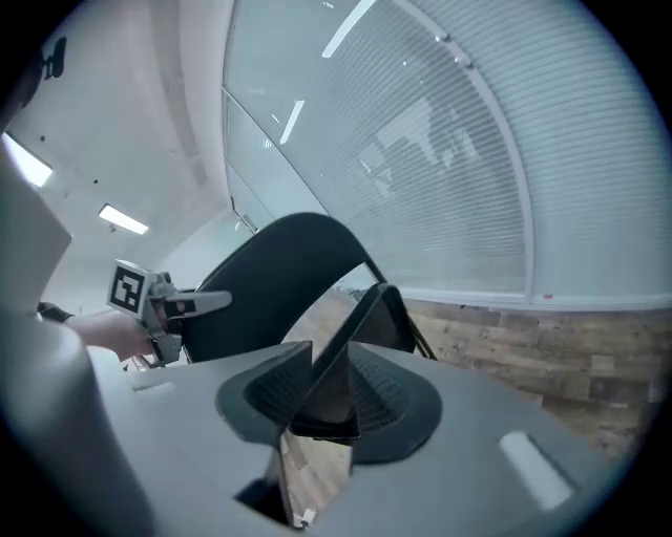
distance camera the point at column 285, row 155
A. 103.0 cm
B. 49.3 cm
A.
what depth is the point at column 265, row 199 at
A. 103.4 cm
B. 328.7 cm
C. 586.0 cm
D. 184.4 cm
D.
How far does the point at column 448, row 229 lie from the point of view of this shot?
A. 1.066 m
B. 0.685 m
B.
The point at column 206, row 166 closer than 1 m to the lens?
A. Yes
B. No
B.
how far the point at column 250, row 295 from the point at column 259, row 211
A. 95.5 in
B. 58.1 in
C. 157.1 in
A.
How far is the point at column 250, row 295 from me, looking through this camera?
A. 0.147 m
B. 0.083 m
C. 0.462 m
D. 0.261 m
D.
